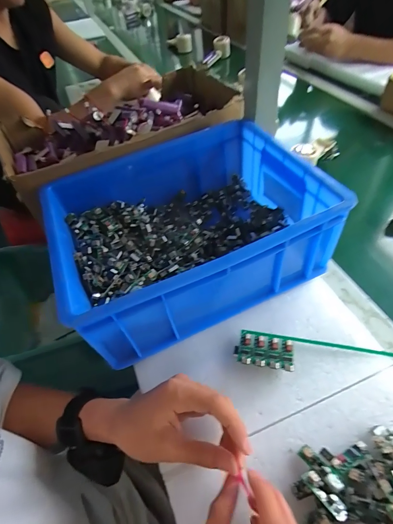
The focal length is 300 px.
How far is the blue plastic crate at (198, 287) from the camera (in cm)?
41.6
